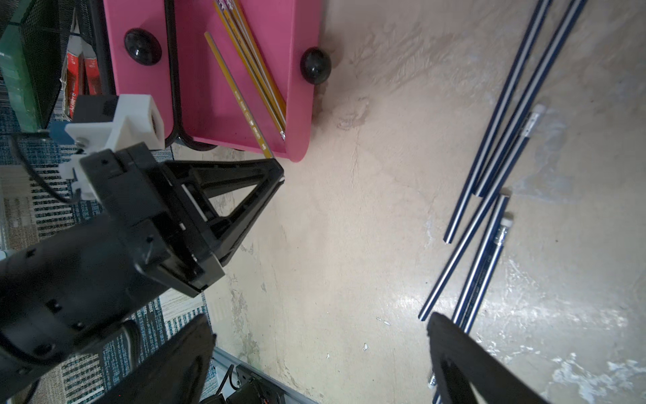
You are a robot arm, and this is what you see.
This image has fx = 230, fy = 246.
Prompt: From this vantage point, how far off is the dark blue pencils located at (x=489, y=182)? Report lengths in m. No need to be exact. Leave out the unit.
Response: 0.18

Prompt: Compute the depth of the spot at (x=309, y=216) in camera coordinates. Report lengths in m. No need to be exact. Leave out the unit.
Response: 0.32

Prompt: depth from camera for the spot at (x=189, y=140)
Report lengths in m. No need to be exact. Leave out the unit.
Response: 0.30

Prompt: How much distance separates the camera from the spot at (x=388, y=166)? Report lengths in m. No need to be exact. Leave out the unit.
Response: 0.23

Prompt: Find the distance between the spot at (x=542, y=272) and the camera. Report lengths in m. No need to be exact. Leave out the unit.
Response: 0.16

Prompt: What's the distance between the spot at (x=307, y=140) and the dark blue pencils located at (x=489, y=182)? Report lengths in m. No need to be exact. Leave out the unit.
Response: 0.18

Prompt: What's the range from the camera to the spot at (x=330, y=39)? Report lengths in m. No need to be exact. Leave out the unit.
Response: 0.26

